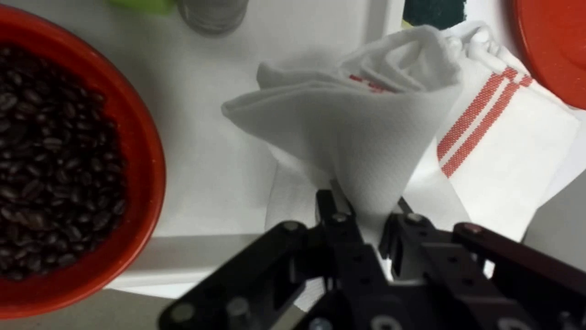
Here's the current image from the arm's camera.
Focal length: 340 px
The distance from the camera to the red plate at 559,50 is 29 centimetres.
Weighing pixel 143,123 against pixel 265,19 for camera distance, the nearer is pixel 143,123.
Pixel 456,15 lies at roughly 26 centimetres from the camera.
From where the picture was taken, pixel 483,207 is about 29 centimetres away.
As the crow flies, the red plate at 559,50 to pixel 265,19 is 25 centimetres.
